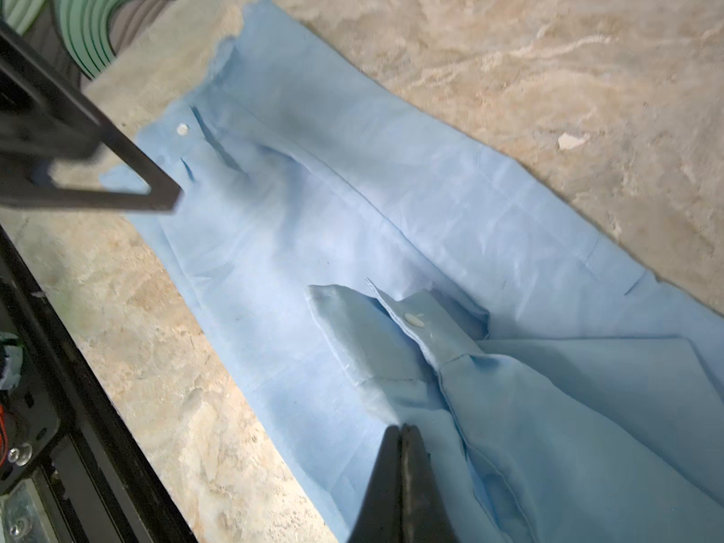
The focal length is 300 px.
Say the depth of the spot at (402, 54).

0.314 meters

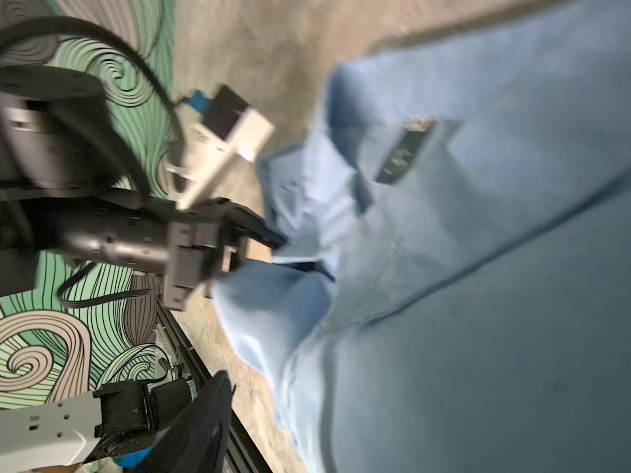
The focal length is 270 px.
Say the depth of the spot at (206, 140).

0.188 meters

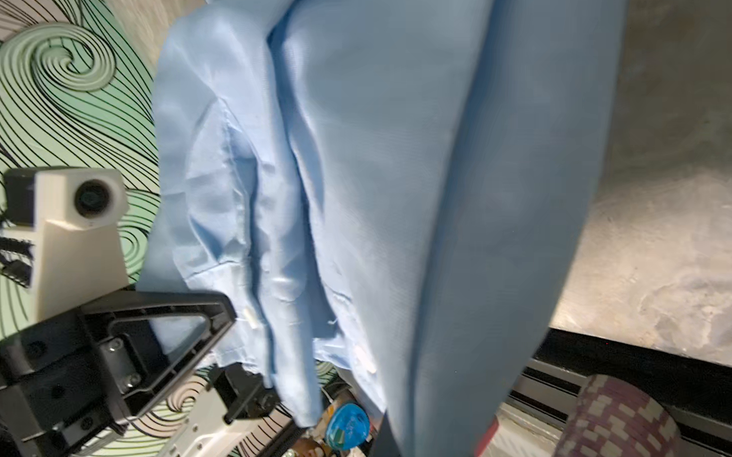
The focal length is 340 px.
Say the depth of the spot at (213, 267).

0.192 meters

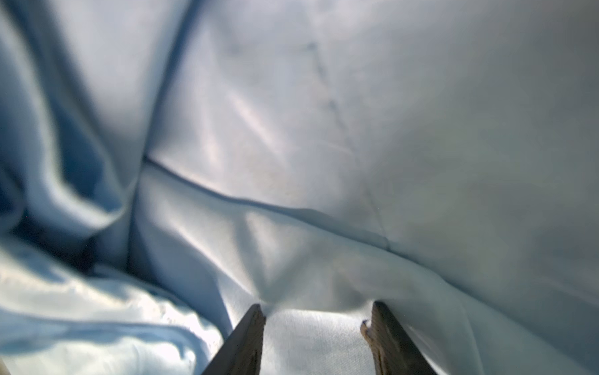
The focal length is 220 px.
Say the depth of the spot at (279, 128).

0.076 meters

